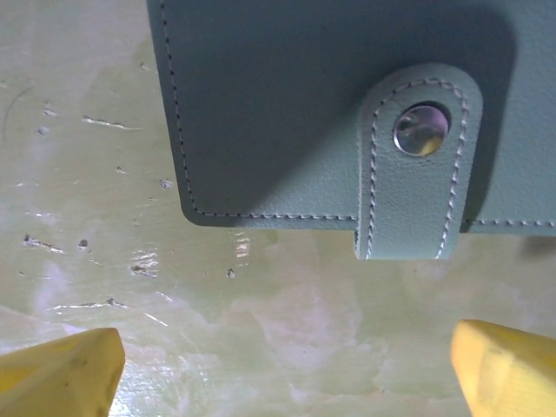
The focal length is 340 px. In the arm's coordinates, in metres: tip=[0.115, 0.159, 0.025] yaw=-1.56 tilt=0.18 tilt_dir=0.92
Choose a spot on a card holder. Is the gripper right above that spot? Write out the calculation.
Card holder: pixel (304, 114)
Where the gripper would land: (294, 302)
Error right in the image ≈ 0.005 m
Error up in the image ≈ 0.060 m
Image right, in the arm's axes = (cos(yaw), sin(yaw)) = (cos(-1.56), sin(-1.56)) = (0.011, -1.000)
Image up, in the arm's axes = (-sin(yaw), cos(yaw)) = (1.000, 0.011)
Move = error right · image right + error up · image up = 0.005 · (0.011, -1.000) + 0.060 · (1.000, 0.011) = (0.060, -0.004) m
New position = tip + move = (0.115, 0.159) + (0.060, -0.004) = (0.175, 0.155) m
Length of the move = √(0.060² + (-0.004)²) = 0.060 m
Lined up (within 0.02 m)? 0.060 ≥ 0.02, so no
